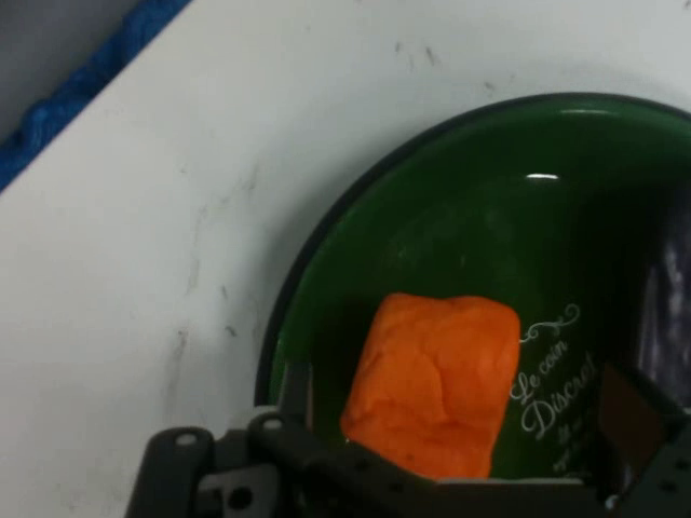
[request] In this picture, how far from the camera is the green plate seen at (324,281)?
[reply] 230 millimeters, roughly.
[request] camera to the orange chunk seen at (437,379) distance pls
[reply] Around 205 millimeters.
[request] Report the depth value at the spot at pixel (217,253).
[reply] 237 millimeters, roughly.
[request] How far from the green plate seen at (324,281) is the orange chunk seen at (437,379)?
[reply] Best guess: 54 millimeters.
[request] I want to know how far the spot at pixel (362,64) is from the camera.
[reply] The spot at pixel (362,64) sits about 243 millimeters away.
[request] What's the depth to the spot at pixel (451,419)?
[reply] The depth is 204 millimeters.
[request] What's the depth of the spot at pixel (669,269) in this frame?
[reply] 216 millimeters from the camera.
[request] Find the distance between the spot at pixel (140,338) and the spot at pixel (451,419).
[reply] About 112 millimeters, straight-line.
